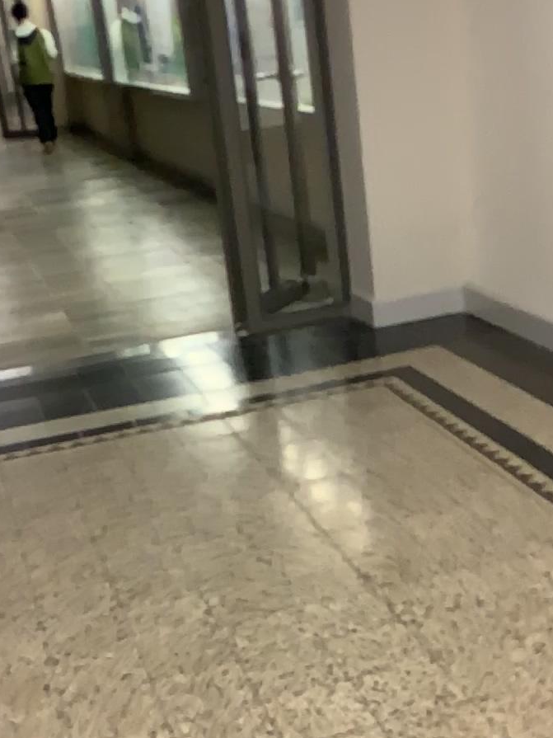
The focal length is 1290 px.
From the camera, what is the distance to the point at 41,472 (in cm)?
432

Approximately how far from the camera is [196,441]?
4470mm

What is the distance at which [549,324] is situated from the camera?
4.99m

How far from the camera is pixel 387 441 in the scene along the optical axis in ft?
13.9

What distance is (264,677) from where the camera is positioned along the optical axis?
9.23 ft

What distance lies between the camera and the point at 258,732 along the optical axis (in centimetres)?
259

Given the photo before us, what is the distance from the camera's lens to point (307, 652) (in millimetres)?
2902

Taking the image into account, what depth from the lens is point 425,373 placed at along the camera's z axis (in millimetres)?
4960
